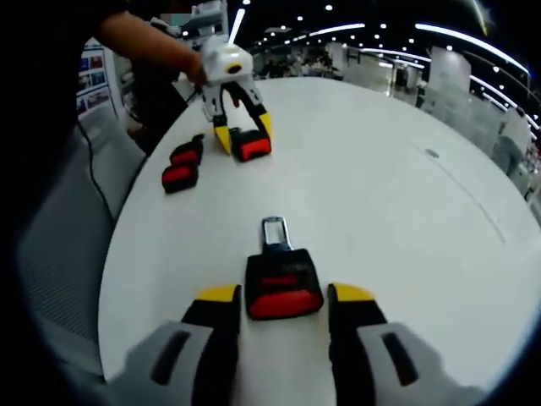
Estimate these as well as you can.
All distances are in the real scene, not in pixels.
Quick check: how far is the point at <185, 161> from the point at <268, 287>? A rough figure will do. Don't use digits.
twenty centimetres
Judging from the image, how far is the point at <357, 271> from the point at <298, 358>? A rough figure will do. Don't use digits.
nine centimetres
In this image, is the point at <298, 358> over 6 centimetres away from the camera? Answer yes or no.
yes
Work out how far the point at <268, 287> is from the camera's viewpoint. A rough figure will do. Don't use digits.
eleven centimetres
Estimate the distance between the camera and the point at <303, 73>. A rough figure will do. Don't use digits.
four hundred ten centimetres
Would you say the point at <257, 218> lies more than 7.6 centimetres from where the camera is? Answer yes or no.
yes
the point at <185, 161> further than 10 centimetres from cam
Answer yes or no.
yes
